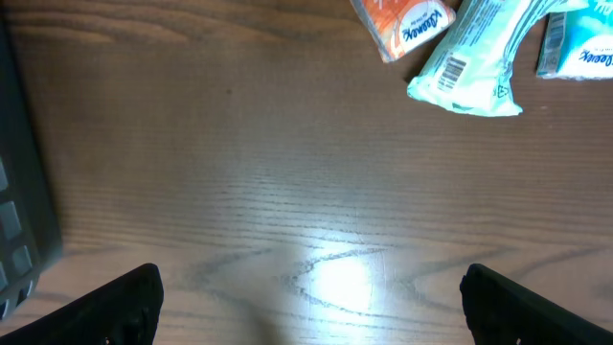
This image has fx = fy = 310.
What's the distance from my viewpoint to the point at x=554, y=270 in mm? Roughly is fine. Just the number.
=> 290
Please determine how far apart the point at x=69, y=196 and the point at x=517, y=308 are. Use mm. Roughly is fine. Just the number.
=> 340
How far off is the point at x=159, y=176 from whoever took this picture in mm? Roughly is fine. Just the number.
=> 275
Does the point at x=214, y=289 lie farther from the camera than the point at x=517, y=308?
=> yes
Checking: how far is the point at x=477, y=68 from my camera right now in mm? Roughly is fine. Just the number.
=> 210
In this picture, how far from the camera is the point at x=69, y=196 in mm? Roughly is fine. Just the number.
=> 281
